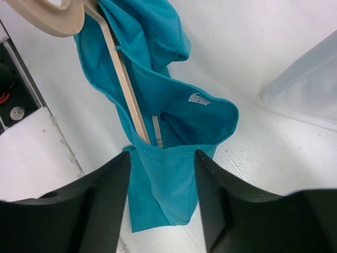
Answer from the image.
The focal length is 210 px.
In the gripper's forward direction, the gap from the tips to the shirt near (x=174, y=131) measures 13.6 cm.
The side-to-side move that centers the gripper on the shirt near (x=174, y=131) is 1.3 cm to the right.
